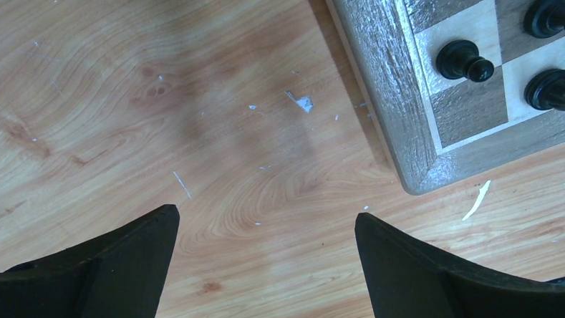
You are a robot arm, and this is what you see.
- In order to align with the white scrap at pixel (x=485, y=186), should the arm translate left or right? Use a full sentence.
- The white scrap at pixel (x=485, y=186) is positioned to the gripper's right.
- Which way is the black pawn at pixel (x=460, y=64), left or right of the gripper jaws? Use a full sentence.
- With respect to the fingers, the black pawn at pixel (x=460, y=64) is located on the right.
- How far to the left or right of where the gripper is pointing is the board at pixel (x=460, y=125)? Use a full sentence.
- Lining my fingers up with the board at pixel (x=460, y=125) takes a sideways move of 0.093 m right.
